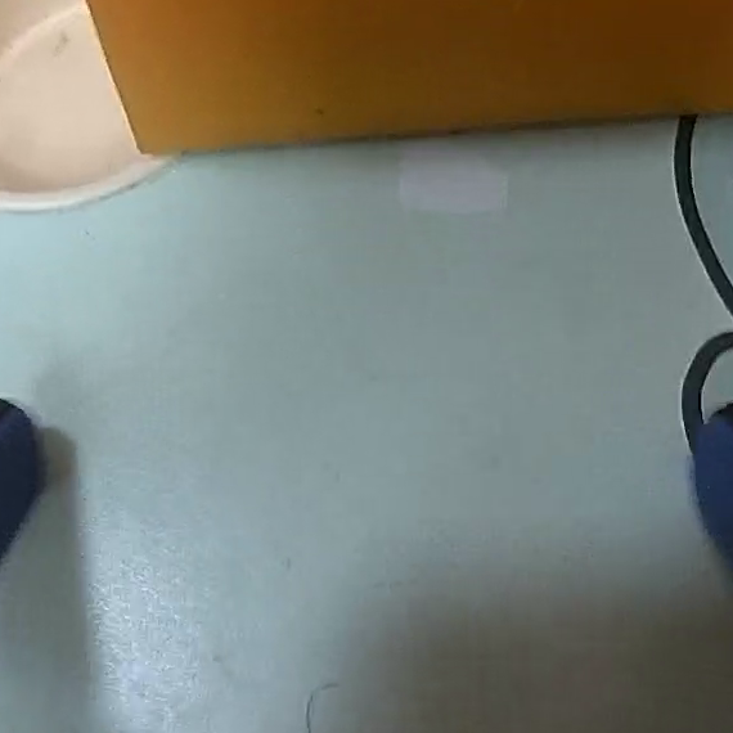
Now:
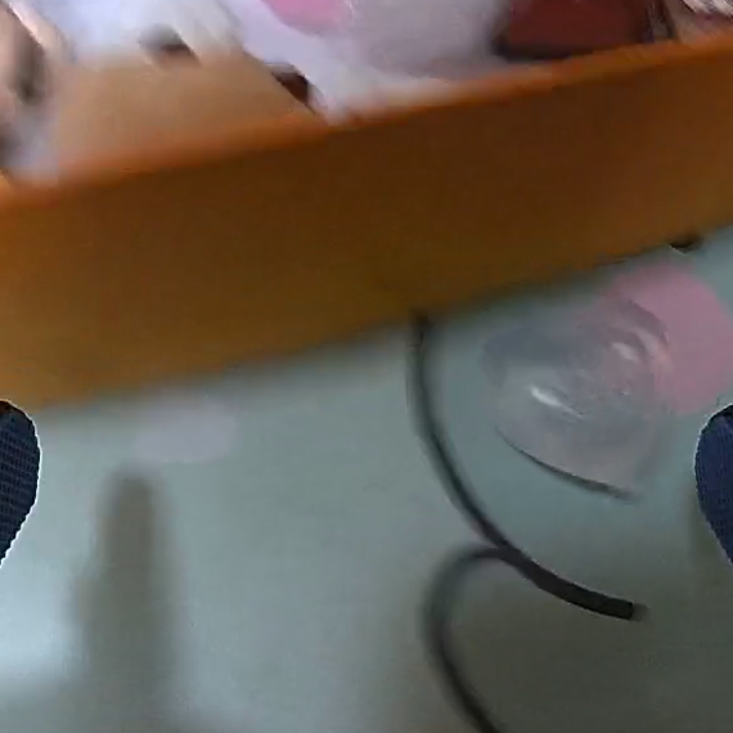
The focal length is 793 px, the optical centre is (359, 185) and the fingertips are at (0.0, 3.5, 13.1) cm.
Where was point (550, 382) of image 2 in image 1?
out of view
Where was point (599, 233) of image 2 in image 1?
out of view
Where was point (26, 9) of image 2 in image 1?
out of view
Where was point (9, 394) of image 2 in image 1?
[266, 113]
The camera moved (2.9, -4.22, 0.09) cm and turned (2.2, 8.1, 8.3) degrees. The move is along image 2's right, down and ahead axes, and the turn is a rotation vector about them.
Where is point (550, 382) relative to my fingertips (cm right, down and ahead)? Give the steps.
Same point in image 1: out of view, so can't triangulate
Estimated depth ≈ 15.0 cm
Right of the camera ≈ 3.8 cm
Down from the camera ≈ 3.9 cm
From the fingertips = (right, down, depth) - fingertips = (3.8, 3.9, 15.0) - (0.0, 3.5, 13.1) = (3.8, 0.4, 1.9) cm
Between the fingers? no
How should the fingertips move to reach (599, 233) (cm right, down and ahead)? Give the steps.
Same point in image 1: out of view, so can't triangulate
Estimated depth ≈ 14.9 cm
Right of the camera ≈ 4.7 cm
Down from the camera ≈ 0.9 cm
From the fingertips = (right, down, depth) - fingertips = (4.7, 0.9, 14.9) - (0.0, 3.5, 13.1) = (4.7, -2.6, 1.8) cm
Between the fingers? no
